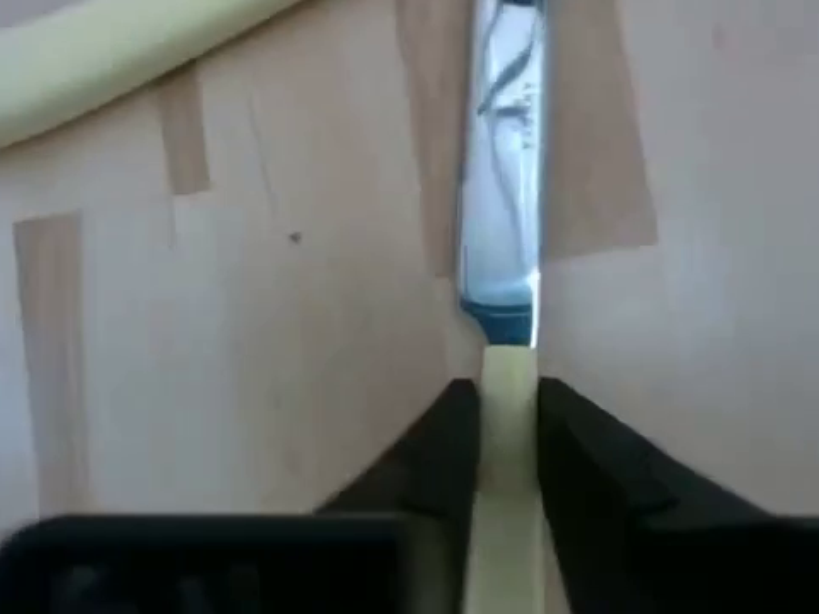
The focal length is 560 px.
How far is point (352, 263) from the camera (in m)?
0.083
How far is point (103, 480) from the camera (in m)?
0.084
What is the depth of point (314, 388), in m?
0.083
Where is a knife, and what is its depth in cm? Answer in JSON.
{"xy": [507, 103], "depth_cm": 8.4}
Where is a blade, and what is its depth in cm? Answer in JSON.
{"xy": [504, 167], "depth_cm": 8.4}
